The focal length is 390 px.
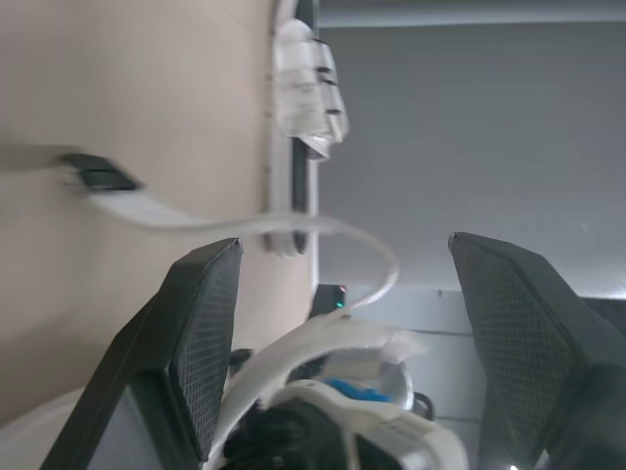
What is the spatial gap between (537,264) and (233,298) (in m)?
0.07

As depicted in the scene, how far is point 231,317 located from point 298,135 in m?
0.32

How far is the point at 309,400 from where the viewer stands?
0.589 feet

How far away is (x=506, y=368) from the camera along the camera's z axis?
7.6cm

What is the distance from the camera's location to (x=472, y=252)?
92mm

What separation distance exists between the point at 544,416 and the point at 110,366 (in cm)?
7.1

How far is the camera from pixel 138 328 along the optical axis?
65 mm

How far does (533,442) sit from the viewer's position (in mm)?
67

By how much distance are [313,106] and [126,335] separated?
0.33 metres

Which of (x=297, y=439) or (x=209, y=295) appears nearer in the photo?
(x=209, y=295)

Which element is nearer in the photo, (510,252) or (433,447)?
(510,252)

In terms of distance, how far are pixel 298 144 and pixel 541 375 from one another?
37.2 centimetres

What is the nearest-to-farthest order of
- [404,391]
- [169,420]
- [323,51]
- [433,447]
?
[169,420] < [433,447] < [404,391] < [323,51]

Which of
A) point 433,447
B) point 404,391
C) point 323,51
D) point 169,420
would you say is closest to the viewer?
point 169,420

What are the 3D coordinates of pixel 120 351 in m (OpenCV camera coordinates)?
(-0.031, 0.019, 0.061)

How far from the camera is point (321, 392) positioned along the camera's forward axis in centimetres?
18.6

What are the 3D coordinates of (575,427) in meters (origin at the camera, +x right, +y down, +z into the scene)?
(0.041, 0.031, 0.060)

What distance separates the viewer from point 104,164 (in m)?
0.15

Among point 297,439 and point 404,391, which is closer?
point 297,439

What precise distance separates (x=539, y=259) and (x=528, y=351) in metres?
0.02

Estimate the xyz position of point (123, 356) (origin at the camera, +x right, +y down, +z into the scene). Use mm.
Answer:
(-30, 19, 60)

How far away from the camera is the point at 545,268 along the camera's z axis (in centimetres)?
7.2

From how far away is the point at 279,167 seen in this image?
383 millimetres
